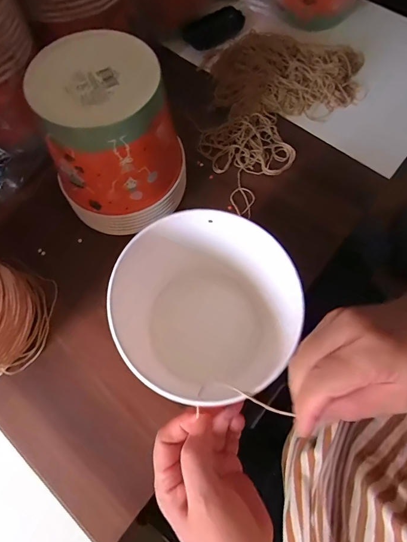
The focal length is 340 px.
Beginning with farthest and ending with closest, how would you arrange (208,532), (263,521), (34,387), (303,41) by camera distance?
(303,41) → (34,387) → (263,521) → (208,532)

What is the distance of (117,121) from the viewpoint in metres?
0.293

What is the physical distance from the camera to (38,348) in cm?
40.4

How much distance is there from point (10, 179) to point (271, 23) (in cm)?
54.4

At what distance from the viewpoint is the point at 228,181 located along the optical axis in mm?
482

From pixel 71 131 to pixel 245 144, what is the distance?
0.283 metres

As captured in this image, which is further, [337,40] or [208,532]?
[337,40]

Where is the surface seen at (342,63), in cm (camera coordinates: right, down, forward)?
(22.2, -33.2, 52.2)

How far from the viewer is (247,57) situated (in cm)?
50.9

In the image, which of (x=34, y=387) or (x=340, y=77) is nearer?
(x=34, y=387)

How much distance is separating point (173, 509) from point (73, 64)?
0.397 meters

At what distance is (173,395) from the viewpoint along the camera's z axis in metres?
0.262

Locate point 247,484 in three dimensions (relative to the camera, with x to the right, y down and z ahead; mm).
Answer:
(36, 176, 296)

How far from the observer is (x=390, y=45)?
660mm

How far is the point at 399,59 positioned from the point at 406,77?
0.158 ft

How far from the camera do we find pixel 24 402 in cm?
37.8

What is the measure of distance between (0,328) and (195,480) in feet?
0.816

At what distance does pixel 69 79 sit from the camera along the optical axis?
0.319 m

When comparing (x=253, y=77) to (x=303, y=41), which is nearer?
(x=253, y=77)

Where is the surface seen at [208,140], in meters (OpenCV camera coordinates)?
(0.008, -0.201, 0.504)

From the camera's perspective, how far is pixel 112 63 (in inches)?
12.76

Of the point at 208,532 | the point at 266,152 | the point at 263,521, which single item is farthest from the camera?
the point at 266,152

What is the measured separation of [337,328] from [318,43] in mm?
633
